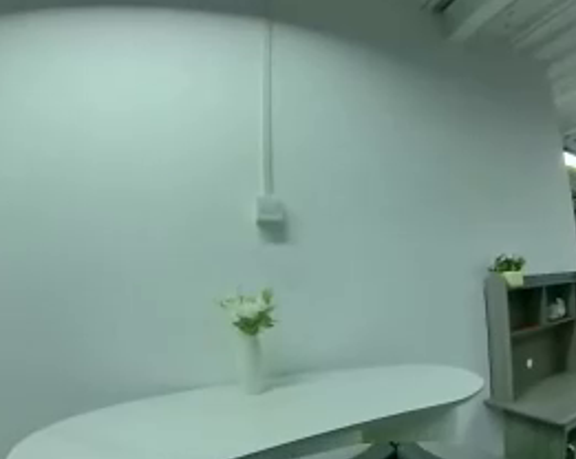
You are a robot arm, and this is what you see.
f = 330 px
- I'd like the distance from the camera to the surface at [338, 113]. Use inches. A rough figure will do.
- 52 in
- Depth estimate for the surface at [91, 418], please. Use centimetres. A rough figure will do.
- 80 cm
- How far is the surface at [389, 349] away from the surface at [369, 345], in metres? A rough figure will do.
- 0.09 m
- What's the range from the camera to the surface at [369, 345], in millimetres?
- 1174 mm
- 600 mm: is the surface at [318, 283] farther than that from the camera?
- yes
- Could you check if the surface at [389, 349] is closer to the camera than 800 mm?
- no
